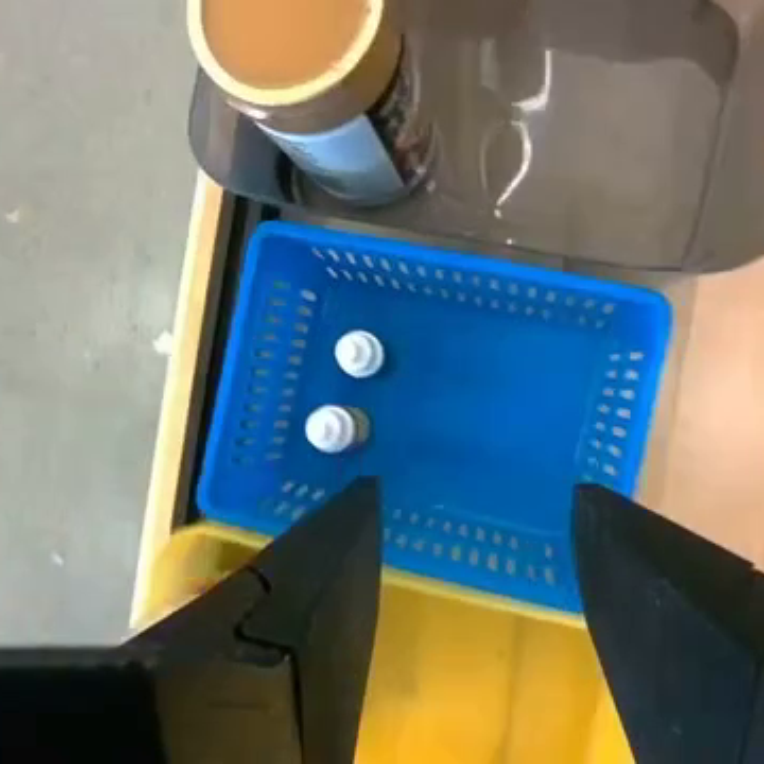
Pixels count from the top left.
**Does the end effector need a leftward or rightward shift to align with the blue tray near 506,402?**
Right

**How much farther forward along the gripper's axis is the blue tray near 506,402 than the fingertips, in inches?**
About 7.1 inches

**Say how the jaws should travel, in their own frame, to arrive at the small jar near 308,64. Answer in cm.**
4.1 centimeters to the left, 7.5 centimeters up, 11.4 centimeters forward

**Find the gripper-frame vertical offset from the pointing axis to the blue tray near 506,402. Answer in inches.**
2.0 inches down

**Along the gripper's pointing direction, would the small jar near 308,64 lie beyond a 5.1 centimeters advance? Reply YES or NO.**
YES

